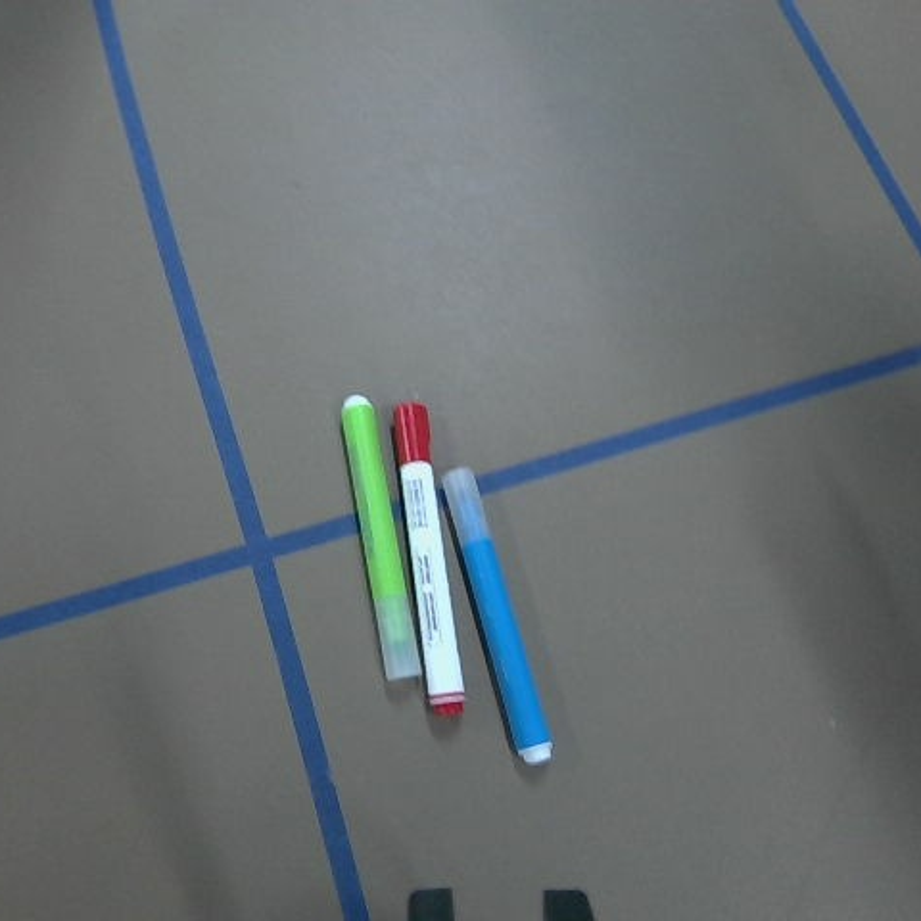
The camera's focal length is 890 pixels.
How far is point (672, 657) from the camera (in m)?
0.408
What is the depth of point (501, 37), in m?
0.523
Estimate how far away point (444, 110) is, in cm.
50.2
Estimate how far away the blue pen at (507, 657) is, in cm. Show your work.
Physical span ≈ 13.4 cm
Opposite edges: (453, 471), (538, 762)
Span in the image = sqrt((538 - 453)^2 + (762 - 471)^2) = 303 px
Depth = focal length * physical span / span in the image = 890 * 13.4 / 303 = 39.4 cm
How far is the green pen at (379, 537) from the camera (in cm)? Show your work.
Physical span ≈ 13.3 cm
Opposite edges: (355, 395), (404, 677)
Span in the image = sqrt((404 - 355)^2 + (677 - 395)^2) = 286 px
Depth = focal length * physical span / span in the image = 890 * 13.3 / 286 = 41.4 cm
